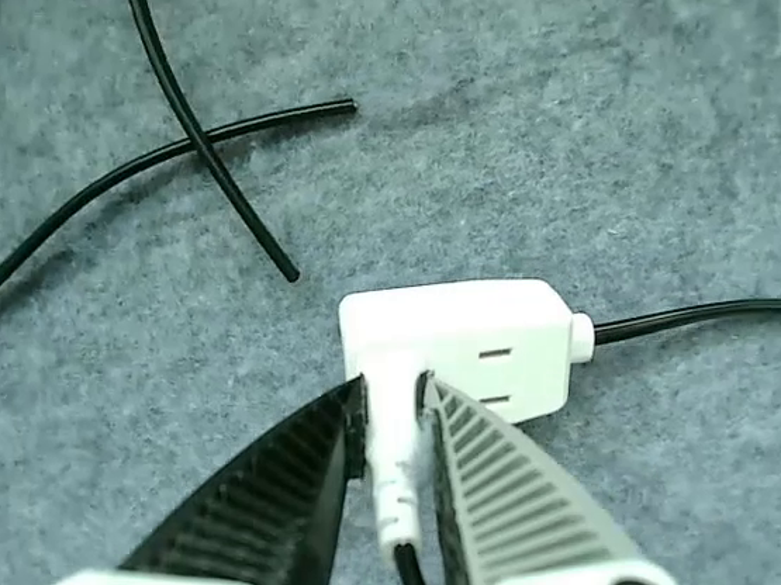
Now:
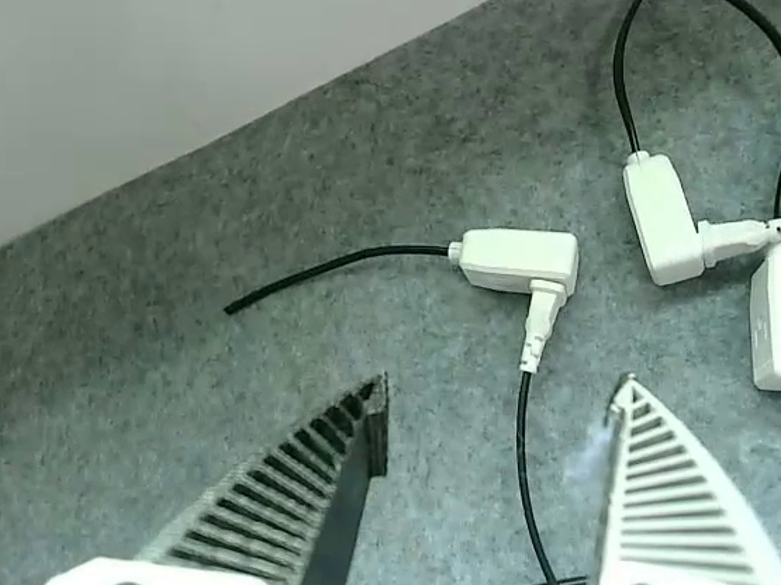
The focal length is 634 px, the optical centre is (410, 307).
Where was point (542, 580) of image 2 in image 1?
[190, 138]
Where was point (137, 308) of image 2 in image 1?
out of view
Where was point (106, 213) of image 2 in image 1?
out of view
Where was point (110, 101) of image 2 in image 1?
out of view
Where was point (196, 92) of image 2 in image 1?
out of view
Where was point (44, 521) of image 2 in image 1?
out of view
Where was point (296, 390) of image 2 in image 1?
out of view
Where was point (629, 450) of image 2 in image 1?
on the gripper
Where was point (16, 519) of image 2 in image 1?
out of view
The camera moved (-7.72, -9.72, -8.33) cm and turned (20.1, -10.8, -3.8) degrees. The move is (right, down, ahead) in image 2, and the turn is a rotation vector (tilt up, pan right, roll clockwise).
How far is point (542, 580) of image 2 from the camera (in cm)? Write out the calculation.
Match in image 1: (190, 138)
Lens distortion: small
With the camera's turn undone = (190, 138) rotated by (-20.1, 10.8, 3.8) degrees = (326, 358)
Disparity in y = 358 − 580 = -222 px
Pixels from centre = 358 − 307 = 51 px
Depth = (focal length × move down − pixels from centre × move ahead) / disparity = (634 × (-9.72) − 51 × (-8.33)) / (-222) = (-6162.48 − (-424.83)) / (-222) = -5737.65 / (-222) = 25.8 cm
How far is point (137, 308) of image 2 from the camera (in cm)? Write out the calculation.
Match in image 1: out of view, so can't triangulate
Estimated depth ≈ 35.5 cm
